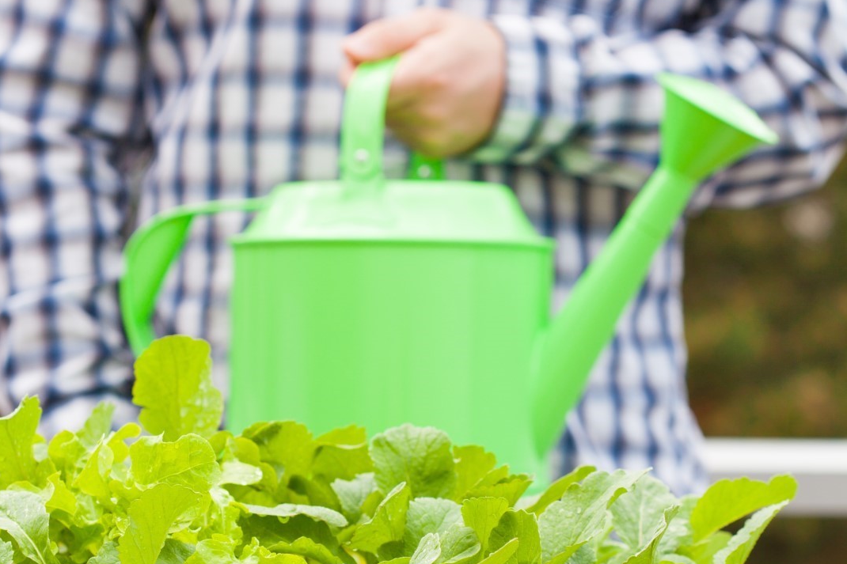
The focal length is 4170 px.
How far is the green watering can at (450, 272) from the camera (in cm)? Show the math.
Edges: (129, 342), (774, 136)
Physical span ≈ 39.7 cm
Span in pixels = √((774 − 129)² + (342 − 136)²) = 677 px
Distance from the camera = focal length × physical span ÷ span in pixels = 4170 × 39.7 ÷ 677 = 244.5 cm
